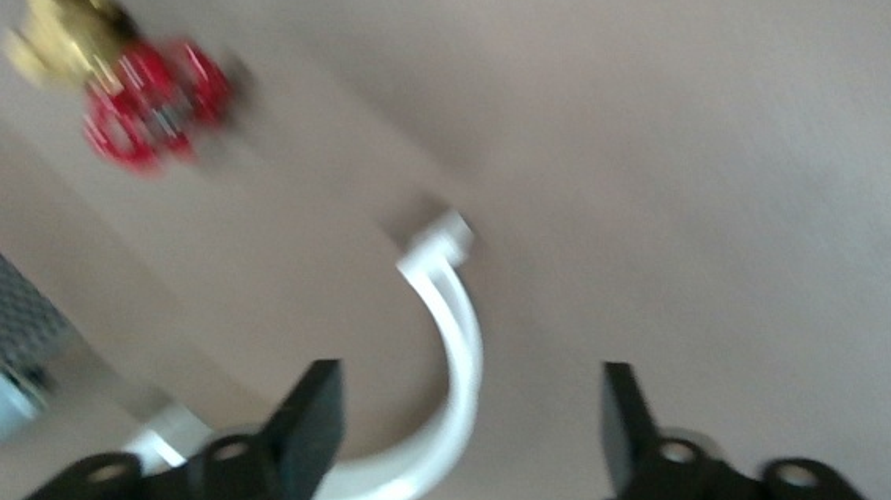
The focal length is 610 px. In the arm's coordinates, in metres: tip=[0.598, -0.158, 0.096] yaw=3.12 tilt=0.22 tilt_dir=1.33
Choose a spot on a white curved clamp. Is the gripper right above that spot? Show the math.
White curved clamp: at (369, 486)
Spot straight below the gripper: (495, 252)
Error right in the picture: about -0.061 m
Error up in the picture: about -0.112 m
Picture right, in the arm's axes = (cos(yaw), sin(yaw)) = (cos(3.12), sin(3.12)) = (-1.000, 0.022)
Picture up, in the arm's axes = (-sin(yaw), cos(yaw)) = (-0.022, -1.000)
Move = error right * picture right + error up * picture up = -0.061 * (-1.000, 0.022) + (-0.112) * (-0.022, -1.000) = (0.063, 0.111) m
Goal = tip + move = (0.598, -0.158) + (0.063, 0.111) = (0.661, -0.047) m
Length of the move = sqrt(0.063^2 + 0.111^2) = 0.128 m
Lined up (within 0.02 m)? 0.128 >= 0.02, so no
